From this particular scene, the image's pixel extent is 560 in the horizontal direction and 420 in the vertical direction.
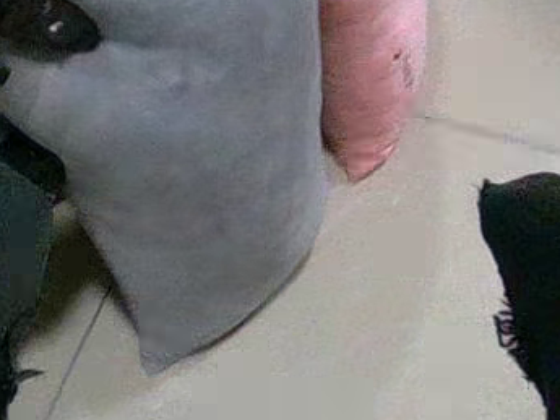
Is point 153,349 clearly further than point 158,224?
Yes

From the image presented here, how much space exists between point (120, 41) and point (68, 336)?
1.149 feet

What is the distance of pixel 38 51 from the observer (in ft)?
1.18

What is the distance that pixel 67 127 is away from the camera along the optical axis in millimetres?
406

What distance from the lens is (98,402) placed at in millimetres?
610

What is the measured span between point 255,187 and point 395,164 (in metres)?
0.27

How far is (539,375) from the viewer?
9.6 cm

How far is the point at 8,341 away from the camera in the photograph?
78 millimetres

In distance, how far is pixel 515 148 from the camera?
774mm

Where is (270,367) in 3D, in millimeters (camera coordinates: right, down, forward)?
(-11, 145, 635)

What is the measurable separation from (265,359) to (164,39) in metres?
0.34

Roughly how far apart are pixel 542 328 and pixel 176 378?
0.57 m

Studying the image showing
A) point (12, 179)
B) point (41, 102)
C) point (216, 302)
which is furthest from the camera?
point (216, 302)

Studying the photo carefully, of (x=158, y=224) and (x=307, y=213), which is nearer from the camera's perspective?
(x=158, y=224)

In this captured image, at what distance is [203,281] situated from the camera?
0.58 m

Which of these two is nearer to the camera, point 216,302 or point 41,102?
point 41,102

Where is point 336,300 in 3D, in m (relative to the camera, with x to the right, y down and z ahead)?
(0.054, 0.088, 0.671)

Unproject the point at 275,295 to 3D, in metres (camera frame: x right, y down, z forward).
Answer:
(-0.007, 0.084, 0.669)

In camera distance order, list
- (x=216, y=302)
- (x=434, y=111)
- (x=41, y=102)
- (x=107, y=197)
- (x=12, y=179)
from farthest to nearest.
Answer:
1. (x=434, y=111)
2. (x=216, y=302)
3. (x=107, y=197)
4. (x=41, y=102)
5. (x=12, y=179)

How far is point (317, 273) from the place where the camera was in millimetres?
685

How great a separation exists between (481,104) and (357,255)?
0.849ft

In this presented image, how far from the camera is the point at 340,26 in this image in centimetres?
57.2

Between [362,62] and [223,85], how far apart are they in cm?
19.6
